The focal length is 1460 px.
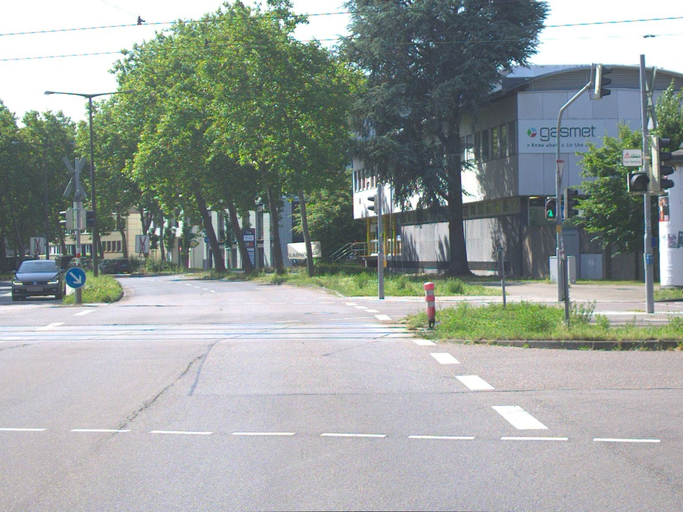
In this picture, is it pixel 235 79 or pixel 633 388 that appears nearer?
pixel 633 388

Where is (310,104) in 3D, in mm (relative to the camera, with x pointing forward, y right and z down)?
(61728, -1305, -6340)

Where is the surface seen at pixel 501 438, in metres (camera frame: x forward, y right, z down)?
(11.32, 1.24, 1.41)

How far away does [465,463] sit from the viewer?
10115 millimetres

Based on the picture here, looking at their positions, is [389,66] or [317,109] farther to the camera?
[389,66]

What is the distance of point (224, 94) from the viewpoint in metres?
73.0

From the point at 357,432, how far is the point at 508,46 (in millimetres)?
54068

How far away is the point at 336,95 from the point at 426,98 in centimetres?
767

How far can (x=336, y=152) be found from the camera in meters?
61.6

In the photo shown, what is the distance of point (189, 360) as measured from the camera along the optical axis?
18915mm

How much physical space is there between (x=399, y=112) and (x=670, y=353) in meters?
47.7

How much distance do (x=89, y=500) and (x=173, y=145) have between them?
65749 millimetres

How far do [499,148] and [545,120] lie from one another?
5.89 m

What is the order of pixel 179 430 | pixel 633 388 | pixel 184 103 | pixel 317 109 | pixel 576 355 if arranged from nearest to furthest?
pixel 179 430, pixel 633 388, pixel 576 355, pixel 317 109, pixel 184 103

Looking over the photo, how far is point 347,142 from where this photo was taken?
67335 millimetres

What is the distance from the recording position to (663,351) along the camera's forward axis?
18904 millimetres

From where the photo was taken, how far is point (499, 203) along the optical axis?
73.7 m

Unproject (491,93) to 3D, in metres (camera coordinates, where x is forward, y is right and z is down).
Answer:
(65.21, 6.67, -7.21)

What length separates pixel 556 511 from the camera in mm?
8371

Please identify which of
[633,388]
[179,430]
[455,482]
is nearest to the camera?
[455,482]

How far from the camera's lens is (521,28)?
64502 mm

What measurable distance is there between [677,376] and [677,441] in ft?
16.6

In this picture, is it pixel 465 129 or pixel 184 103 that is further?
pixel 184 103
